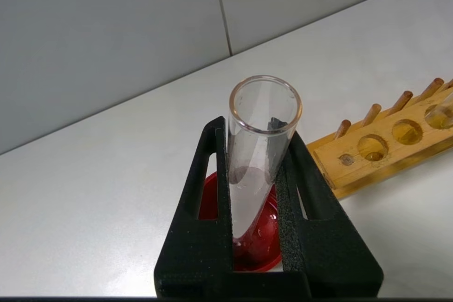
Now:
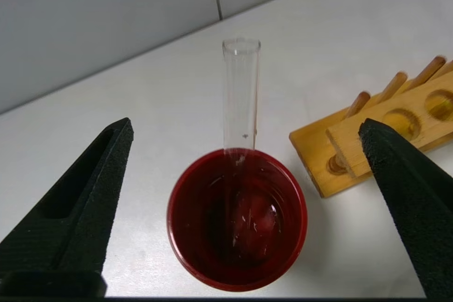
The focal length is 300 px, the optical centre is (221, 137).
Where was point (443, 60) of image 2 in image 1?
[410, 93]
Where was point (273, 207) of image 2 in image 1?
[274, 216]
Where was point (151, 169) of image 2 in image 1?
[171, 183]
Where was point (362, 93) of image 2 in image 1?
[344, 121]
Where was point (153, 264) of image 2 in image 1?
hidden
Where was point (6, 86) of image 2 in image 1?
[52, 113]
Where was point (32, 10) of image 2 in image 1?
[80, 54]
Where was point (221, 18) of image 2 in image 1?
[231, 54]
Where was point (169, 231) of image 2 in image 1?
hidden
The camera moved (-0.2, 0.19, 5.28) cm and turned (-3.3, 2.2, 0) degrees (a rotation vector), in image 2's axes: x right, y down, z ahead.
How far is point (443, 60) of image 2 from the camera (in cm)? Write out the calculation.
In image 1: (410, 93)
Lens distortion: small
Corrected for the turn = (410, 93) rotated by (3.3, -2.2, 0) degrees = (396, 76)
Shift in x = 396 - 443 = -47 px
Pixels from centre = 396 - 221 = 175 px
Depth = (focal length * move right - pixels from centre * move ahead) / shift = (300 * (-0.2) - 175 * 5.28) / (-47) = (-60 - 924) / (-47) = -984 / (-47) = 20.9 cm
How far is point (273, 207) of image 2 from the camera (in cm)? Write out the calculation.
In image 1: (274, 216)
Lens distortion: small
Corrected for the turn = (274, 216) rotated by (3.3, -2.2, 0) degrees = (262, 197)
Shift in x = 262 - 273 = -11 px
Pixels from centre = 262 - 221 = 41 px
Depth = (focal length * move right - pixels from centre * move ahead) / shift = (300 * (-0.2) - 41 * 5.28) / (-11) = (-60 - 216.48) / (-11) = -276.48 / (-11) = 25.1 cm
